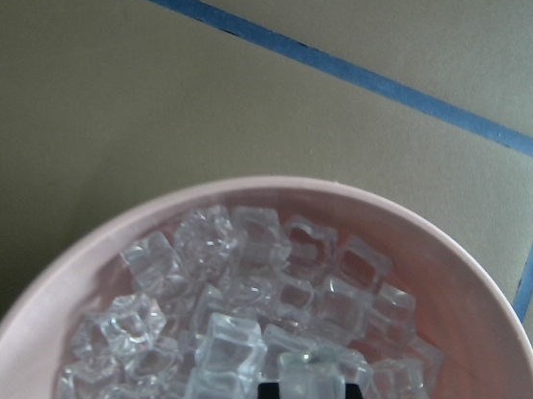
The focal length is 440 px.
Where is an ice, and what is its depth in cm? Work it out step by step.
Position in the image: (310, 377)
Edges: (279, 375), (342, 375)
Size in the image = 342 - 279 = 63 px
Physical size: about 2.0 cm
Distance = focal length * physical size / size in the image = 440 * 2.0 / 63 = 14.0 cm
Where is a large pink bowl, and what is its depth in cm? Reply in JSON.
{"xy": [465, 316], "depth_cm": 17.8}
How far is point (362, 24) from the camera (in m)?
0.24
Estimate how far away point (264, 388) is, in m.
0.14
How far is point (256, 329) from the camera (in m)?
0.19
